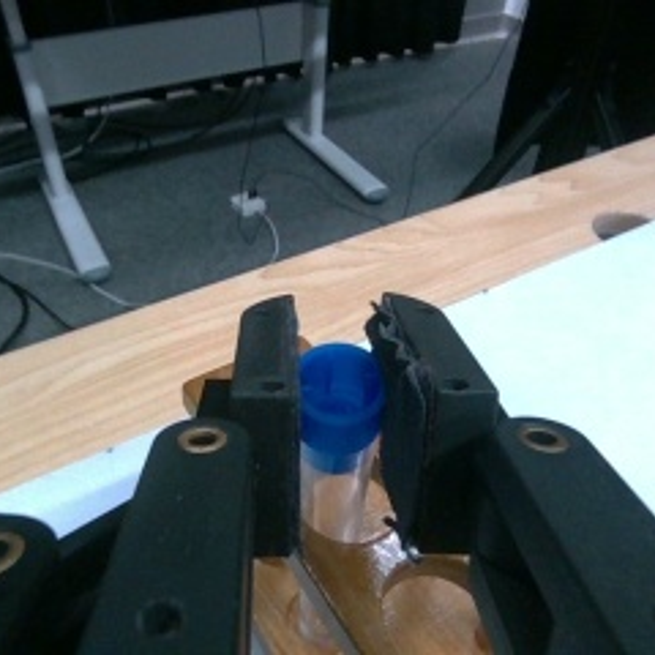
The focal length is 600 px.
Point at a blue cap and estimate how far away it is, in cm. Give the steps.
Pixel: (342, 391)
Edges: (342, 345), (342, 470)
Apparent span = 470 - 345 = 125 px
True span ≈ 2.0 cm
Distance = focal length * true span / apparent span = 600 * 2.0 / 125 = 9.6 cm
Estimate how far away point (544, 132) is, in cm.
141.0
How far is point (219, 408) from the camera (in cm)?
8.5
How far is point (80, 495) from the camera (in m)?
0.220
